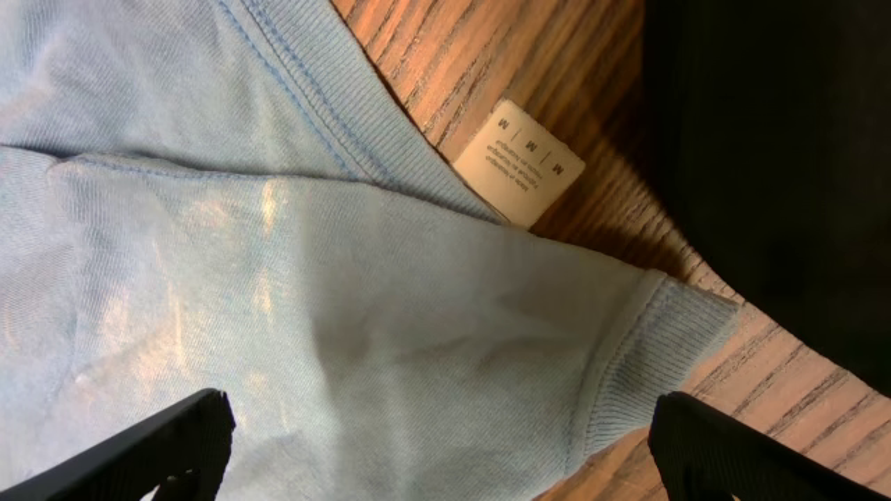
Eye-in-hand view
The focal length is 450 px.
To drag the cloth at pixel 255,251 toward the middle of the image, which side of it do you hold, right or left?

Right

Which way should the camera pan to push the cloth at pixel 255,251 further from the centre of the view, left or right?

Right

